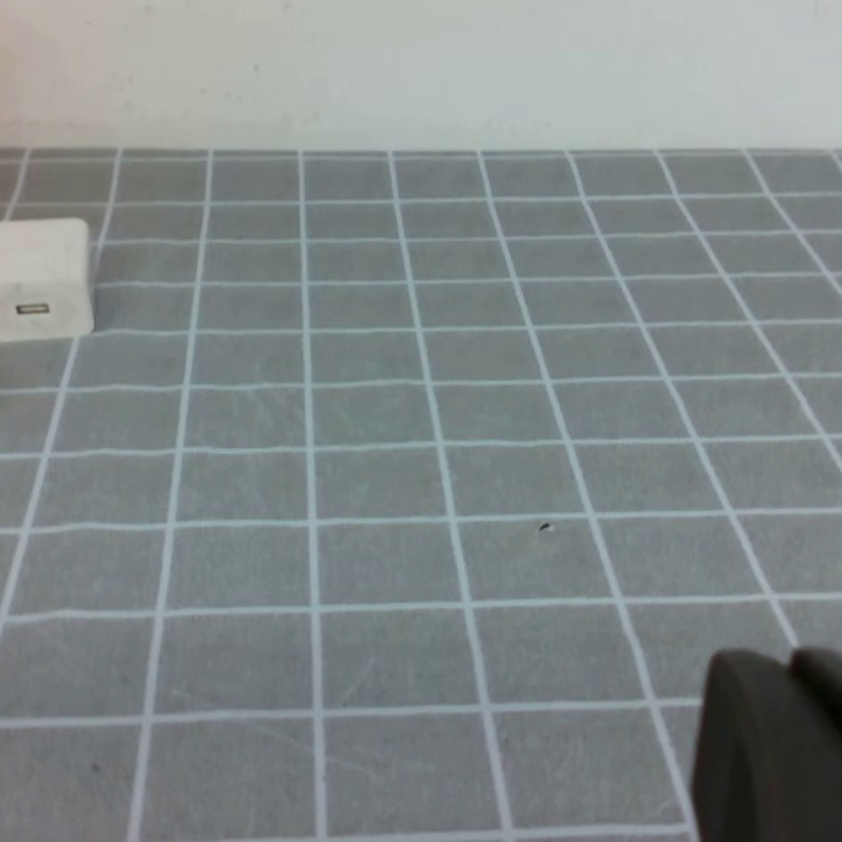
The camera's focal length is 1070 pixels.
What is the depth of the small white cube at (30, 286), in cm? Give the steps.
True size ≈ 5.6 cm
Edges: (28, 222), (33, 339)
Apparent size = √((33 - 28)² + (339 - 222)²) = 117 px
Distance = focal length · true size / apparent size = 1070 · 5.6 / 117 = 51.2 cm
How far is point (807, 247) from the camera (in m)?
0.587
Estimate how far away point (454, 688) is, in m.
0.354
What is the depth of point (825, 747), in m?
0.092
